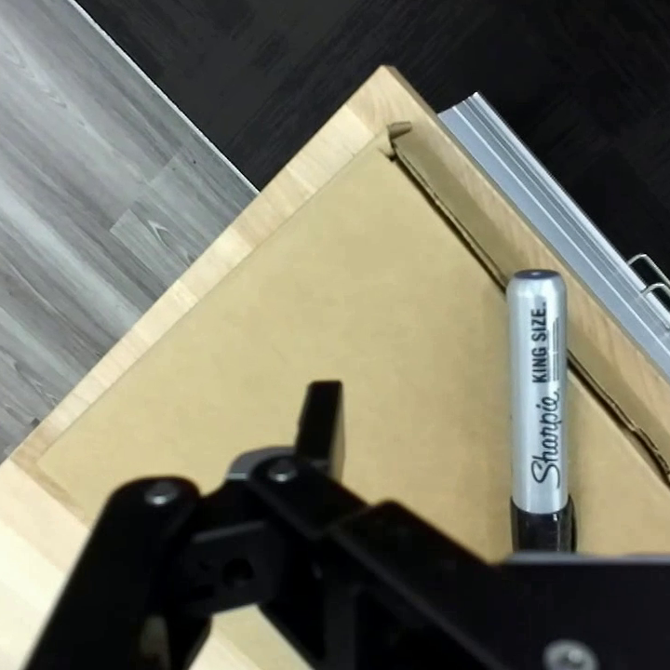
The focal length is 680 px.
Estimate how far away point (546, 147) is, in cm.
112.5
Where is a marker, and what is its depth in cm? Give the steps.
Location: (535, 294)
Edge pixels: (510, 411), (564, 410)
Span in the image = sqrt((564 - 510)^2 + (411 - 410)^2) = 54 px
True span: about 1.9 cm
Distance from the camera = focal length * true span / span in the image = 680 * 1.9 / 54 = 23.9 cm
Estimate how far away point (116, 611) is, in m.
0.083
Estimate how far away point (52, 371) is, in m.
1.418
